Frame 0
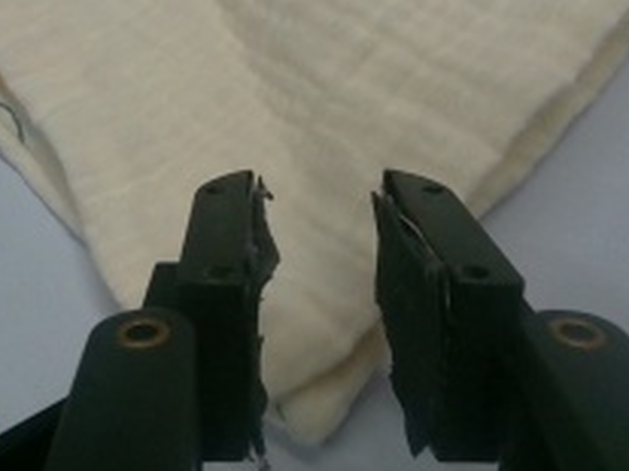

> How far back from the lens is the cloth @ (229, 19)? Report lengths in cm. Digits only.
19
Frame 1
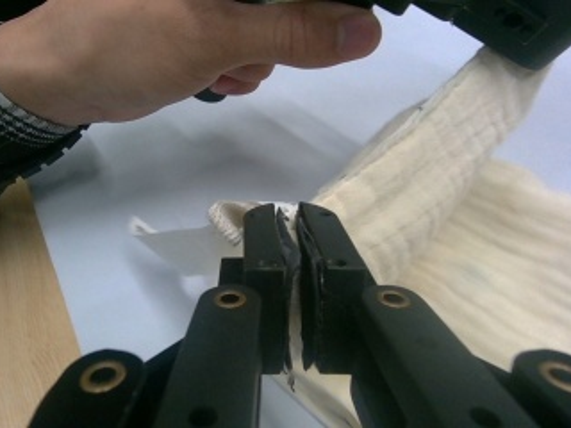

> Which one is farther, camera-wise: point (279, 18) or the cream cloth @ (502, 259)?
cream cloth @ (502, 259)
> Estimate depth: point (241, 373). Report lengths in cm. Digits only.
5
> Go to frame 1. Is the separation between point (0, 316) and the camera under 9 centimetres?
No.
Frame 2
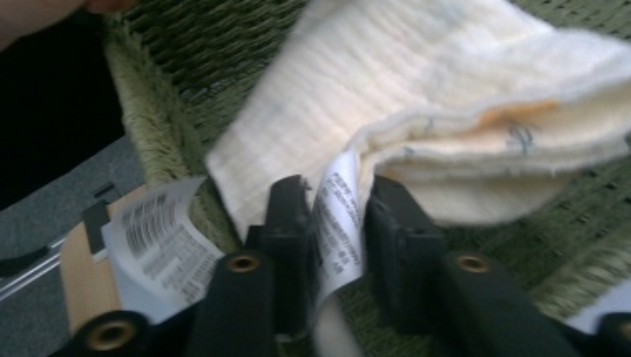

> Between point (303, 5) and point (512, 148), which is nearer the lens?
point (512, 148)
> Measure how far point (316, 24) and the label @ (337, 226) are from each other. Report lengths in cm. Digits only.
11
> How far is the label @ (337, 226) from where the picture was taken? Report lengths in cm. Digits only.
9
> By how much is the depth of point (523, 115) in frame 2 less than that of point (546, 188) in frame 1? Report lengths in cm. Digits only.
8
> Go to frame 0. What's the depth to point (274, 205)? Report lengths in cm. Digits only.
15
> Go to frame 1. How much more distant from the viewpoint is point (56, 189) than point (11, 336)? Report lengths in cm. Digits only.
5
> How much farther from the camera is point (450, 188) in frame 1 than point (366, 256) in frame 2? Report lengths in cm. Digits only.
6
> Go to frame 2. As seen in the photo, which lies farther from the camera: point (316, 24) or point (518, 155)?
point (316, 24)
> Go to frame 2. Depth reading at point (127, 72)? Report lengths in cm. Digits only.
15
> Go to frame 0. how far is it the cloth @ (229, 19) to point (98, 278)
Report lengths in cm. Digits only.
8
